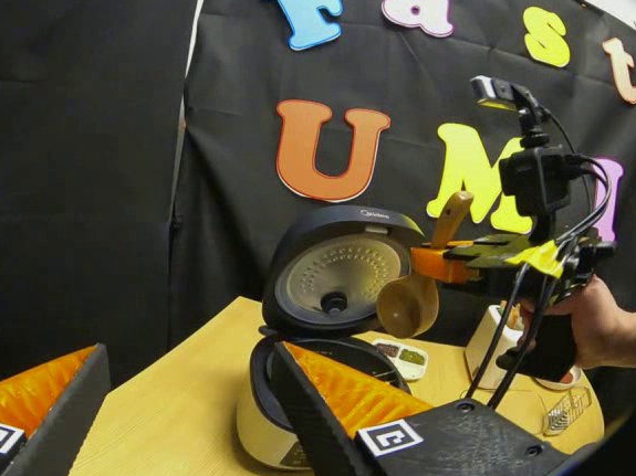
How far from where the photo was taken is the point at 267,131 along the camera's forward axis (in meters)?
0.958

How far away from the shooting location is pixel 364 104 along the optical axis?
0.927 meters

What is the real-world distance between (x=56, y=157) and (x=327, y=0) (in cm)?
91.9

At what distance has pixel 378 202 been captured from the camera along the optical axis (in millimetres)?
976

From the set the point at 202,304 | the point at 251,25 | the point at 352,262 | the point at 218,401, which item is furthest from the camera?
the point at 202,304

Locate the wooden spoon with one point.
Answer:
[419,284]

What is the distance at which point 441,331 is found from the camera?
98.6cm

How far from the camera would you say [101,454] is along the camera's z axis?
1.048 ft

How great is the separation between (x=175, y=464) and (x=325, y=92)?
1.012 m

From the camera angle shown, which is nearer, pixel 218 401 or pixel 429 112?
pixel 218 401

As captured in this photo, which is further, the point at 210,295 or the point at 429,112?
the point at 210,295

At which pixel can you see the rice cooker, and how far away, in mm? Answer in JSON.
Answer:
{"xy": [314, 340], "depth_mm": 530}

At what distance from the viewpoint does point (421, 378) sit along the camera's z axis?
70.3cm

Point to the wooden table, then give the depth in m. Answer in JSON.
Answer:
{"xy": [174, 461], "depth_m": 0.360}

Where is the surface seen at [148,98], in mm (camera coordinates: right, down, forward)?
(-423, -414, 771)

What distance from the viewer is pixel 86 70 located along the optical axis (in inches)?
22.10

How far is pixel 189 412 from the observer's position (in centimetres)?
47.0

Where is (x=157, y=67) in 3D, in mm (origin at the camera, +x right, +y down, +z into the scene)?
(-400, -517, 763)

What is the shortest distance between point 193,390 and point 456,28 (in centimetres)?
122.5

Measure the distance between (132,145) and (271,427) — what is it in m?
0.794
